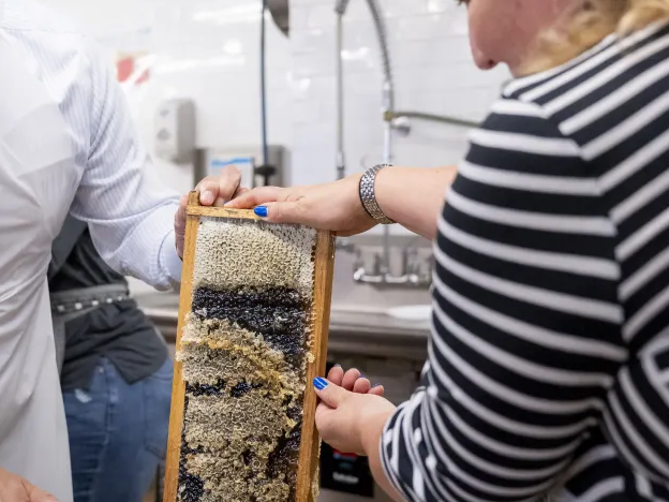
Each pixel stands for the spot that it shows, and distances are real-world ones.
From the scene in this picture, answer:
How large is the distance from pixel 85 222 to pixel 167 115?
9.48 feet

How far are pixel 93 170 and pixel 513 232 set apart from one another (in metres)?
1.14

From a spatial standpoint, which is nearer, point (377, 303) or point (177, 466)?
point (177, 466)

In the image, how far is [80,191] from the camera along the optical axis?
1.89 metres

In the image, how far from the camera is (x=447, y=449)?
3.20 feet

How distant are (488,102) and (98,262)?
193cm

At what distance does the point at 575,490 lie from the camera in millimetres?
995

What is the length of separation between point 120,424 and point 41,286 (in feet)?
1.83

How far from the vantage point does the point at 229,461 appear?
140 centimetres

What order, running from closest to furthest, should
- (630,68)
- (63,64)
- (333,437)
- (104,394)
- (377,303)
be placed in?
(630,68) → (333,437) → (63,64) → (104,394) → (377,303)

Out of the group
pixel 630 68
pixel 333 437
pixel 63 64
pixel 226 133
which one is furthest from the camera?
pixel 226 133

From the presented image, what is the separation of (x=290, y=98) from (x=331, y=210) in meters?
3.33

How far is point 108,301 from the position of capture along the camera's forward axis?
2368mm

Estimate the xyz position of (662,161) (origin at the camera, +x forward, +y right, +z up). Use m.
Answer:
(0.85, 0.24, 0.07)

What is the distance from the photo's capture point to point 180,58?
199 inches

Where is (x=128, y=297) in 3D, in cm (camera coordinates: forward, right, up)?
(245, -45, -10)

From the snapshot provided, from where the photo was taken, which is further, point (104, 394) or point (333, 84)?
point (333, 84)

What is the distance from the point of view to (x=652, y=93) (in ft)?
2.83

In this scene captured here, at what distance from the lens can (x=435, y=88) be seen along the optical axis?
156 inches

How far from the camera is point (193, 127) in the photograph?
5.04 meters

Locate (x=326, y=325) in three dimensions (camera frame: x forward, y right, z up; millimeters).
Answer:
(1435, -11, -94)

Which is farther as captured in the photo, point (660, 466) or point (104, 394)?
point (104, 394)

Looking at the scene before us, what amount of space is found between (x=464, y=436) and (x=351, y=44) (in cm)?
331
